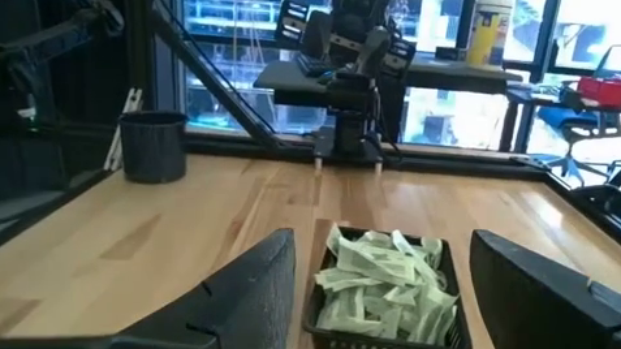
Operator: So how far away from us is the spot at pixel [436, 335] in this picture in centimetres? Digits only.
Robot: 29.5
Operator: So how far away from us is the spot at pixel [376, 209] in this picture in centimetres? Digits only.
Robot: 58.3
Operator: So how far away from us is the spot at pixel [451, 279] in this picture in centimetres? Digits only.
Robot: 34.6
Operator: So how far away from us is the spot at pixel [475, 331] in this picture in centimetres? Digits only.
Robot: 35.3
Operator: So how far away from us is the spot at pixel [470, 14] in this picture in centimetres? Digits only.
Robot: 146.8
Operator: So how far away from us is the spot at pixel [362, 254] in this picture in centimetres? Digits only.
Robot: 33.0
